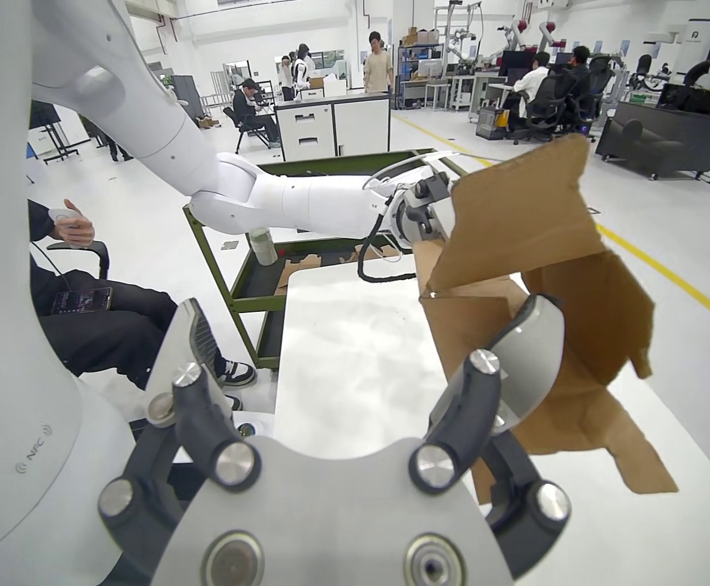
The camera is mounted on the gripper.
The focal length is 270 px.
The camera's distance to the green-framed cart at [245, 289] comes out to thirty-six inches.
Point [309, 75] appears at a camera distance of one hundred twenty-nine inches.
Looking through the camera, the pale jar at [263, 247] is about thirty-eight inches away.
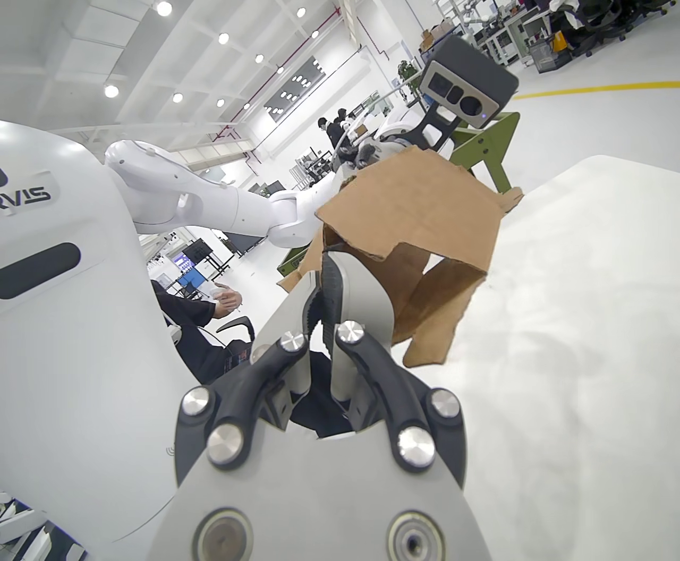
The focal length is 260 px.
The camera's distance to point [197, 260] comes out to one hundred ninety inches.
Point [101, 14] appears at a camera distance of one hundred twelve inches.
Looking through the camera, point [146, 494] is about ten inches away.
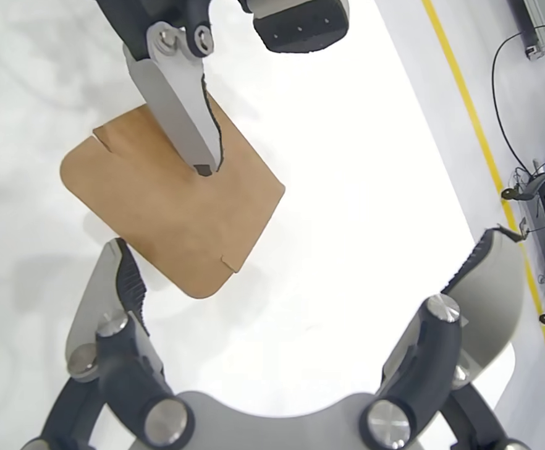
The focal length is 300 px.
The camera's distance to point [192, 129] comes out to five inches.
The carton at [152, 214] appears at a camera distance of five inches.
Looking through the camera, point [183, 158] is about five inches away.
